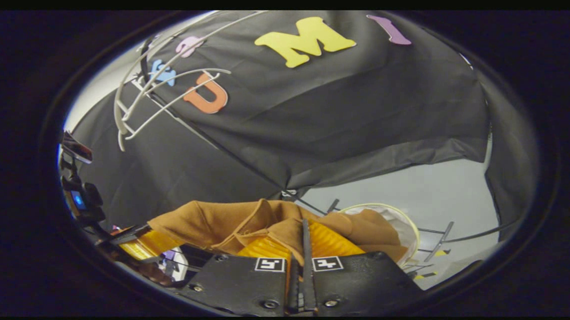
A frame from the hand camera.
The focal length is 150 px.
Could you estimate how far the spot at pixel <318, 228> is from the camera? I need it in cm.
11.5 cm
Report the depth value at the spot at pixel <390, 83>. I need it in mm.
473 mm
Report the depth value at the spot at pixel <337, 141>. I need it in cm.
91.9 cm
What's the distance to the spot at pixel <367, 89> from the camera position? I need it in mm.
559 mm
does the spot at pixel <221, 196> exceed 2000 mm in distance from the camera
Nope
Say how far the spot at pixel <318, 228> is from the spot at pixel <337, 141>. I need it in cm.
88.1 cm
